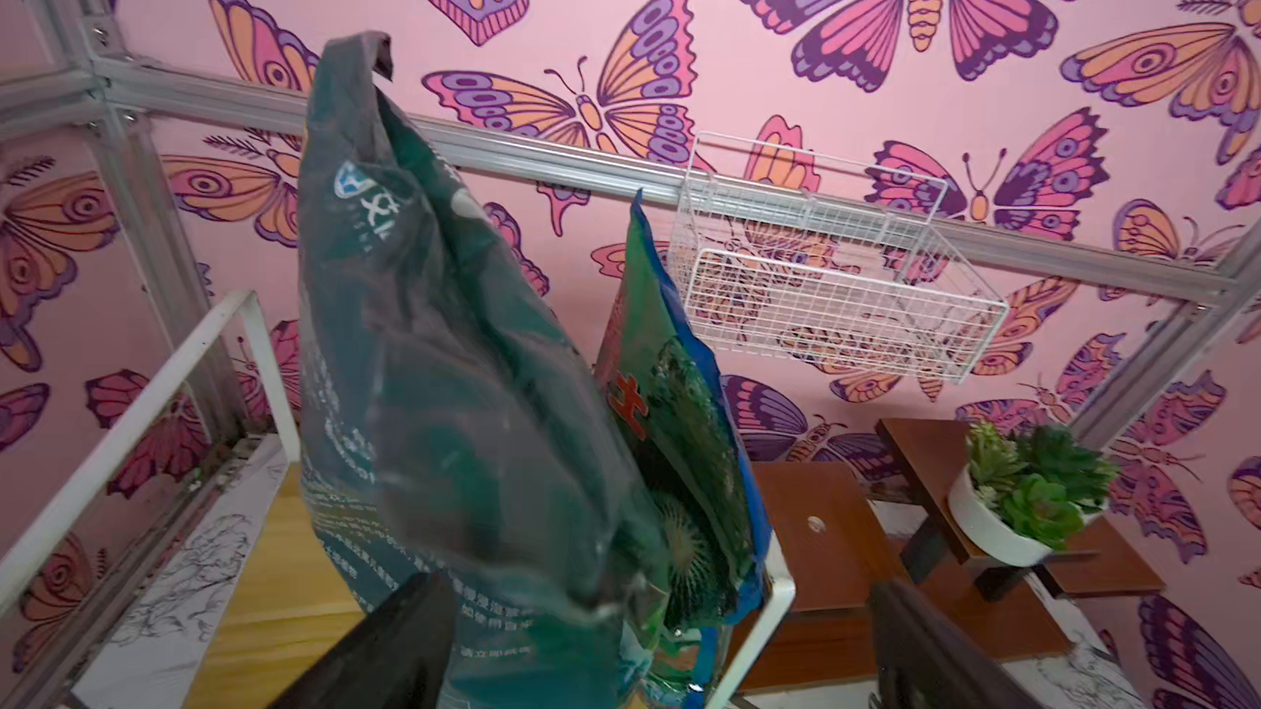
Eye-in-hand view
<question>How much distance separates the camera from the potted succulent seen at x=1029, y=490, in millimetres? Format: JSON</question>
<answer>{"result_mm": 384}</answer>
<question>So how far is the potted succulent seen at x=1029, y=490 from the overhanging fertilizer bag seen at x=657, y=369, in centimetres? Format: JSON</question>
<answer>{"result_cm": 35.0}</answer>
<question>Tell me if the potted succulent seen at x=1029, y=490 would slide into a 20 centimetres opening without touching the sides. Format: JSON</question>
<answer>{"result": true}</answer>
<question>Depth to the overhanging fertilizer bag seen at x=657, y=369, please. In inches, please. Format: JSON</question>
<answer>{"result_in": 8.7}</answer>
